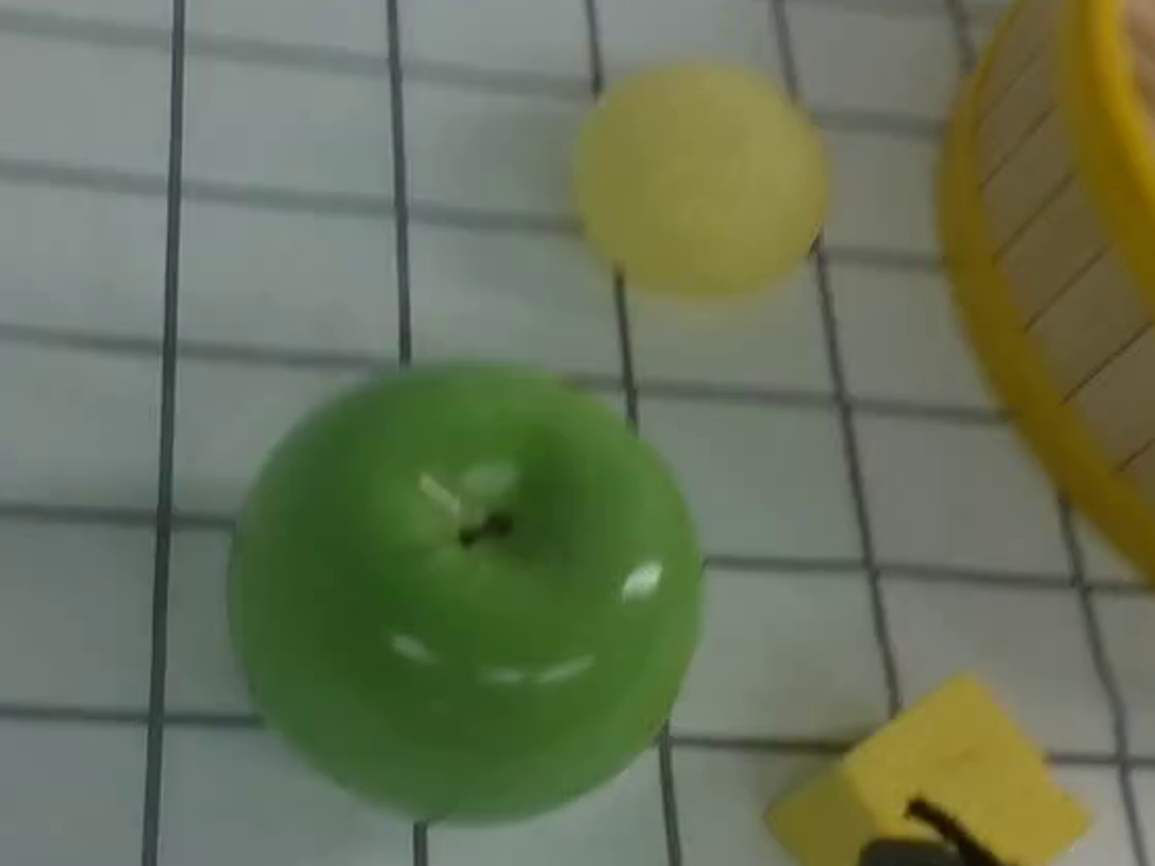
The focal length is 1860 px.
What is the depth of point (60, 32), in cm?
40.0
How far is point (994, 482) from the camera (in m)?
0.40
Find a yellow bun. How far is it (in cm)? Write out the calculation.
Pixel: (701, 176)
Opposite edges: (573, 182), (827, 182)
Apparent size = 827 − 573 = 254 px
True size ≈ 5.3 cm
Distance = focal length × true size ÷ apparent size = 1860 × 5.3 ÷ 254 = 38.8 cm
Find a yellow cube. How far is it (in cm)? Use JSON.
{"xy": [951, 767], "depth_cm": 32.5}
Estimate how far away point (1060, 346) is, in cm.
38.9
